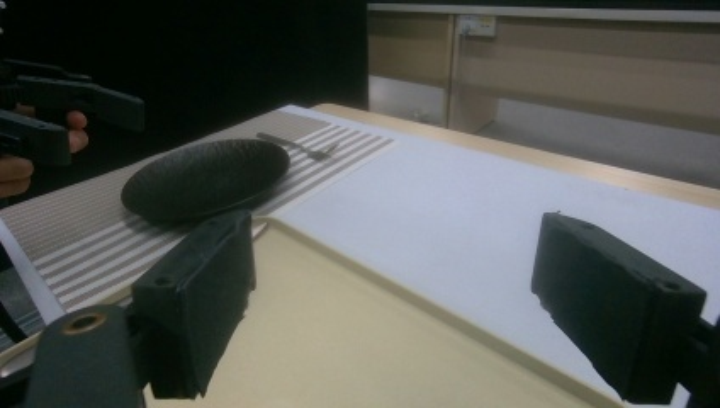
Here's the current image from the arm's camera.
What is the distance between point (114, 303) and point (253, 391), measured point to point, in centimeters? Roughly 16.8 centimeters in a straight line.
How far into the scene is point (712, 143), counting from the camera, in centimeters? Looks like 113.6 centimeters.
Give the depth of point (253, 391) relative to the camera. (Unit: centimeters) Around 24.8 centimeters.
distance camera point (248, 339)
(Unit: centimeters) Around 28.5 centimeters.
